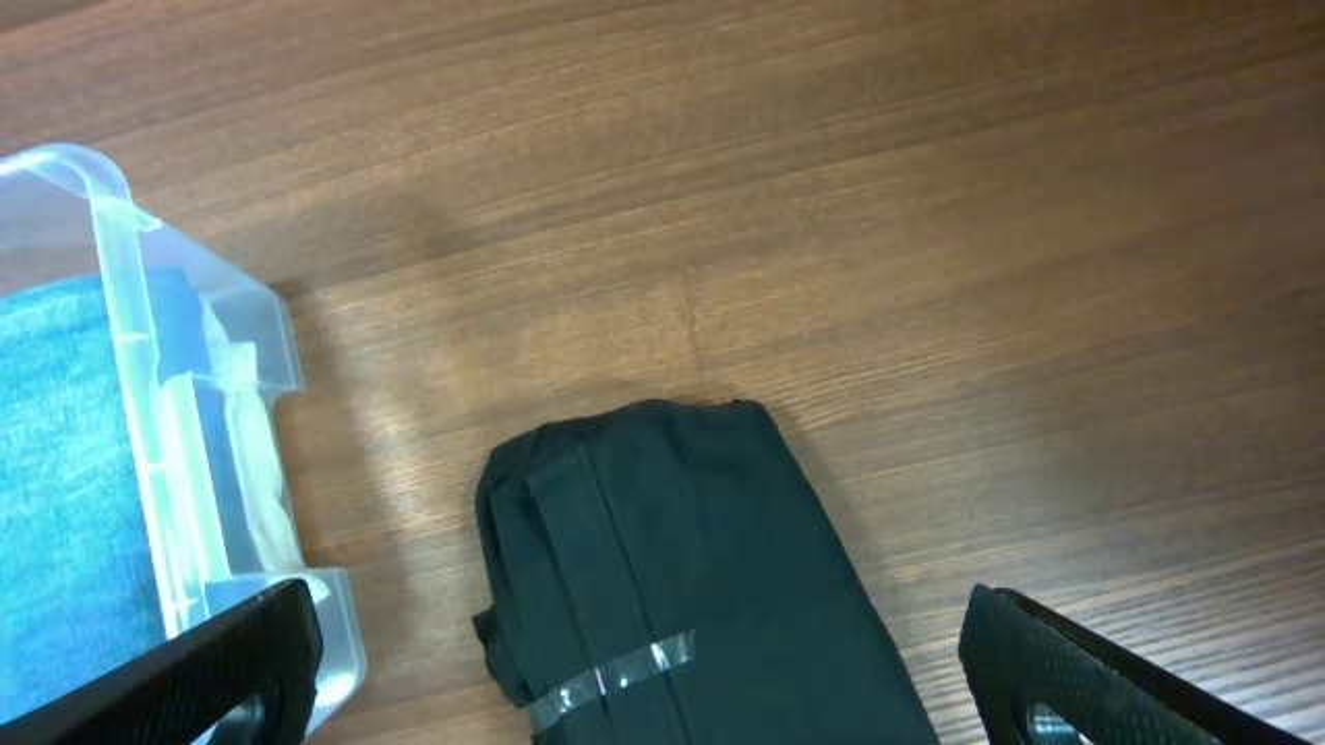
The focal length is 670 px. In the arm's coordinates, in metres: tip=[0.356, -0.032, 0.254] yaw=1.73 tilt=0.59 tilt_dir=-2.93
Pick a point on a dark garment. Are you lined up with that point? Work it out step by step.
Dark garment: at (659, 537)
Where the gripper would land: (675, 520)
Gap right in the picture ≈ -0.008 m
Gap up in the picture ≈ -0.008 m
Picture right, in the arm's axes = (cos(yaw), sin(yaw)) = (cos(1.73), sin(1.73)) = (-0.159, 0.987)
Picture up, in the arm's axes = (-sin(yaw), cos(yaw)) = (-0.987, -0.159)
Move = gap right × picture right + gap up × picture up = -0.008 × (-0.159, 0.987) + (-0.008) × (-0.987, -0.159) = (0.009, -0.007) m
New position = tip + move = (0.356, -0.032) + (0.009, -0.007) = (0.365, -0.039) m
Distance to move = √(0.009² + (-0.007)²) = 0.011 m
Lined up (within 0.02 m)? 0.011 < 0.02, so yes
